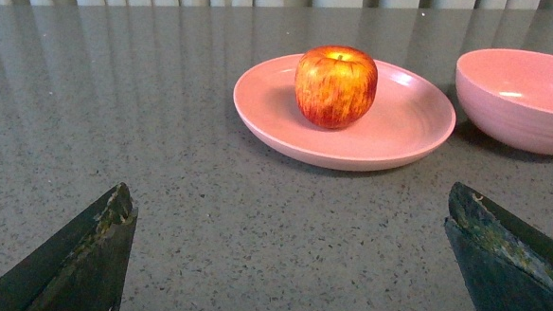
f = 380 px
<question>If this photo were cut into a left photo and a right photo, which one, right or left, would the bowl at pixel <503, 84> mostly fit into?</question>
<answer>right</answer>
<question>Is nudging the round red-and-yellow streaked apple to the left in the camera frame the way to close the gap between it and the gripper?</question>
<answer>yes</answer>
